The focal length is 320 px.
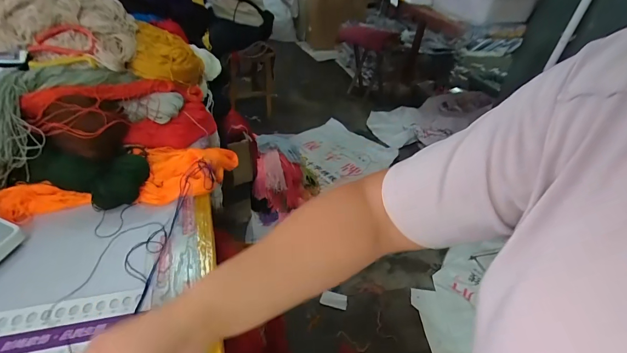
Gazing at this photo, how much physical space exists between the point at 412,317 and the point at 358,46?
1.585 meters

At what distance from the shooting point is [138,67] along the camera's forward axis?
1.799 feet

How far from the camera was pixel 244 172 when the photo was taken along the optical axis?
1100 mm

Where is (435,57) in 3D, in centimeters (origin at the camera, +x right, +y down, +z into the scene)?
(93.1, -90.6, 246.8)

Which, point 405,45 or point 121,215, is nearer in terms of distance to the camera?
point 121,215

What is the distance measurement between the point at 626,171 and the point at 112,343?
0.378 m

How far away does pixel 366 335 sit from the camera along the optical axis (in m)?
0.984

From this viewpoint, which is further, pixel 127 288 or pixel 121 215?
pixel 121 215

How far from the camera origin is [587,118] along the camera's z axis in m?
0.194

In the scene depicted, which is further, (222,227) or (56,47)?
(222,227)

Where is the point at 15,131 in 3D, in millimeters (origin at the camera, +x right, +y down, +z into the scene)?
(-411, -62, 446)

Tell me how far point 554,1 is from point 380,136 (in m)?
0.958

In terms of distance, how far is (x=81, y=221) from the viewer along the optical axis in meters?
0.467

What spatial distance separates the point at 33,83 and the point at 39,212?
0.619 feet

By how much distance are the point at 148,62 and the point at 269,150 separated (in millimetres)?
791

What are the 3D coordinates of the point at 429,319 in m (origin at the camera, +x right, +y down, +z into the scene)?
(0.376, 0.461, 1.044)

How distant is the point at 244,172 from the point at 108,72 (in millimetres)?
605

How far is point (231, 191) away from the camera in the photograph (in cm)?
110.0

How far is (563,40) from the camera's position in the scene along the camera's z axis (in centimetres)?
107.7

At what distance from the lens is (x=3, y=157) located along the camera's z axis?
431mm

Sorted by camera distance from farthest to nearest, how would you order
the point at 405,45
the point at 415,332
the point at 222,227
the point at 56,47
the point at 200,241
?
the point at 405,45 → the point at 222,227 → the point at 415,332 → the point at 56,47 → the point at 200,241

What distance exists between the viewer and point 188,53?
0.580 meters

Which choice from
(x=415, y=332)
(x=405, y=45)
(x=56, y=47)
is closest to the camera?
(x=56, y=47)
